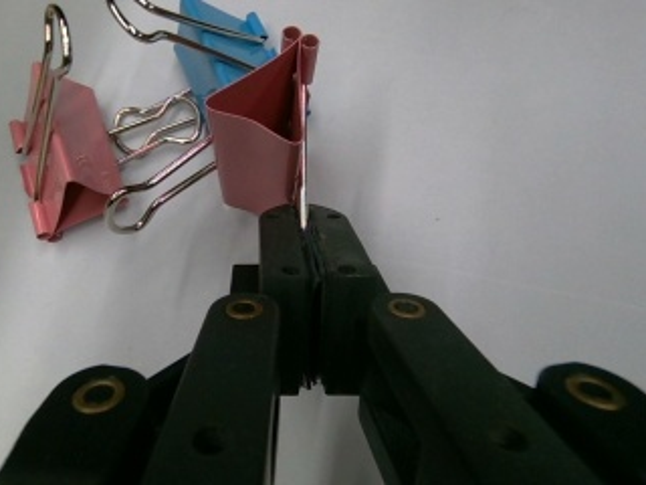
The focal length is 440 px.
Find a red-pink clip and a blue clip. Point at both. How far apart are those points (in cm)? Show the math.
Red-pink clip: pixel (69, 168), depth ≈ 10.7 cm
Blue clip: pixel (212, 73), depth ≈ 11.4 cm
Difference in the image plane ≈ 4.3 cm
Depth difference = 11.4 - 10.7 = 0.7 cm
Distance = √(difference in the image plane² + depth difference²) = √(4.3² + 0.7²) = 4.4 cm
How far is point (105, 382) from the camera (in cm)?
6.1
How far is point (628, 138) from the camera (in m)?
0.119
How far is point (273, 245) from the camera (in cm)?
8.8
